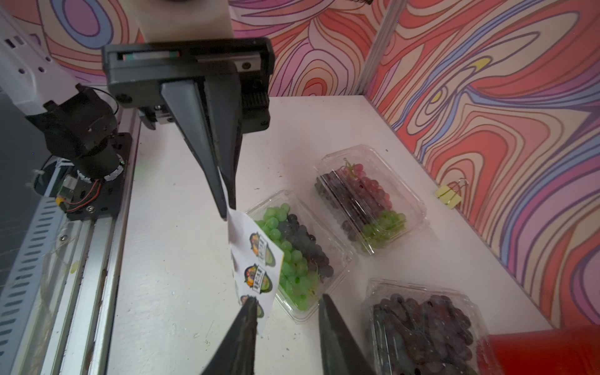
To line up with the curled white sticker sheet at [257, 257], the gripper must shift left.
